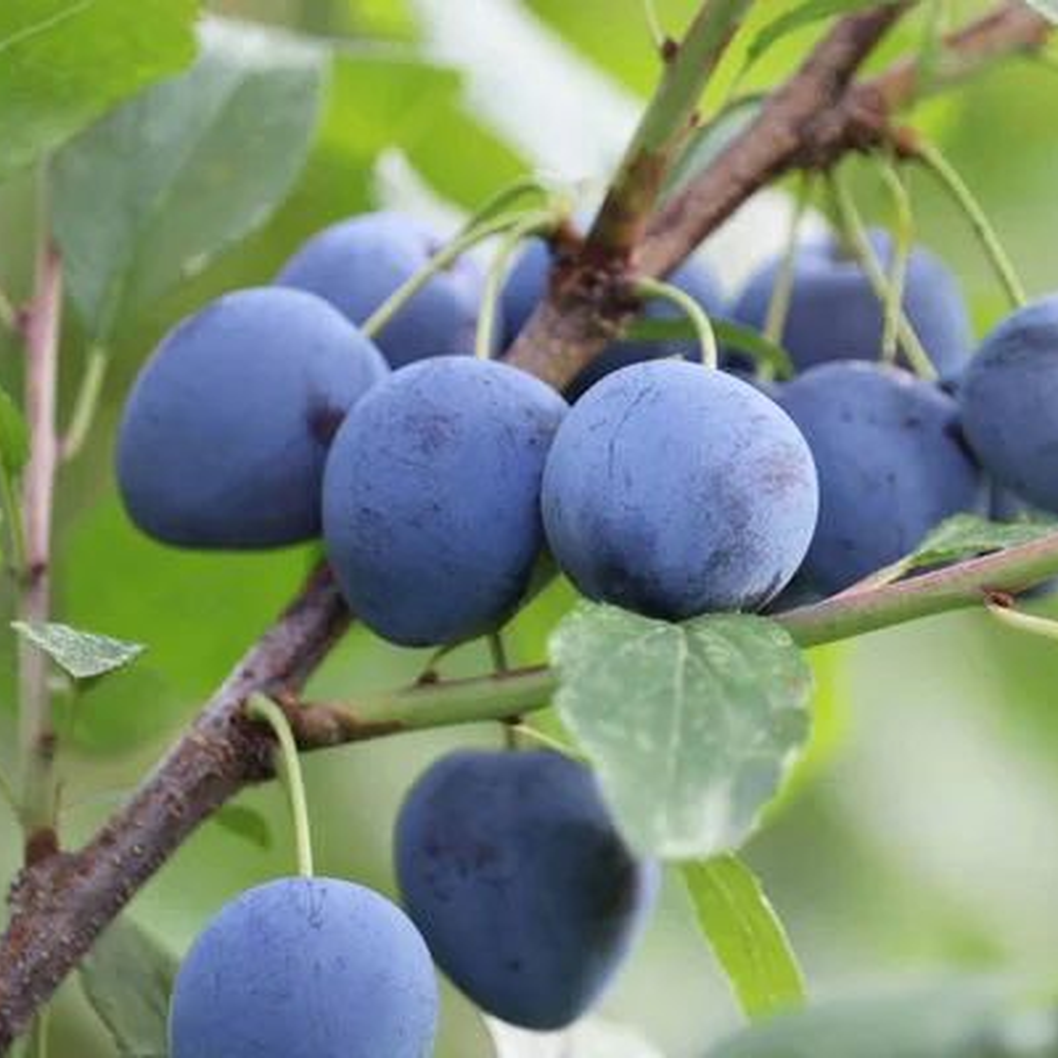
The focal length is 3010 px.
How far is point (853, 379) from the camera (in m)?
0.328
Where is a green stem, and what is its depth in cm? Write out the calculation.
Location: (874, 268)
Opposite edges: (829, 175), (927, 376)
Apparent size = √((927 - 829)² + (376 - 175)²) = 224 px
Real size ≈ 2.6 cm
Depth = focal length · real size / apparent size = 3010 · 2.6 / 224 = 34.9 cm
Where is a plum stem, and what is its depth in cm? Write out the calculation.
Location: (289, 776)
Opposite edges: (265, 696), (313, 876)
Apparent size = √((313 - 265)² + (876 - 696)²) = 186 px
Real size ≈ 1.8 cm
Depth = focal length · real size / apparent size = 3010 · 1.8 / 186 = 29.1 cm
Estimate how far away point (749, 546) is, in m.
0.280
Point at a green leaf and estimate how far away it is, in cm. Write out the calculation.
Location: (183, 170)
Opposite edges: (72, 297), (305, 43)
Apparent size = √((305 - 72)² + (297 - 43)²) = 345 px
Real size ≈ 4.3 cm
Depth = focal length · real size / apparent size = 3010 · 4.3 / 345 = 37.5 cm
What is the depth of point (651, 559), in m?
0.278
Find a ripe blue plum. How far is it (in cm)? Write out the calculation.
Location: (440, 498)
Opposite edges: (398, 641), (480, 361)
Apparent size = √((480 - 398)² + (641 - 361)²) = 292 px
Real size ≈ 2.9 cm
Depth = focal length · real size / apparent size = 3010 · 2.9 / 292 = 29.9 cm
